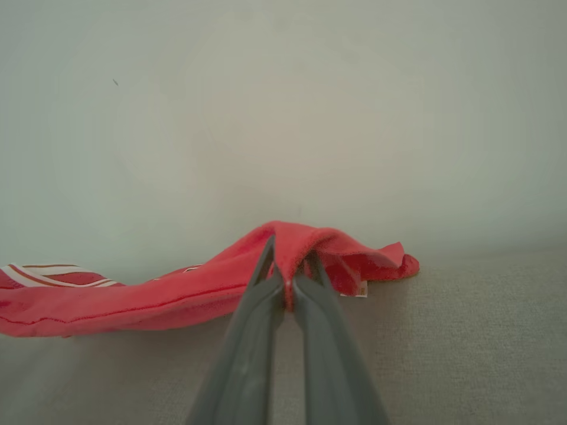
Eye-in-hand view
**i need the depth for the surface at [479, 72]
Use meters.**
about 0.27 m

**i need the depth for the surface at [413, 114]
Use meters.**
about 0.31 m

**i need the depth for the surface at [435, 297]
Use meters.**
about 0.18 m

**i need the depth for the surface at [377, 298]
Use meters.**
about 0.20 m

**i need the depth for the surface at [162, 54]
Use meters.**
about 0.34 m

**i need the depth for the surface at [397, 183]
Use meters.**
about 0.36 m

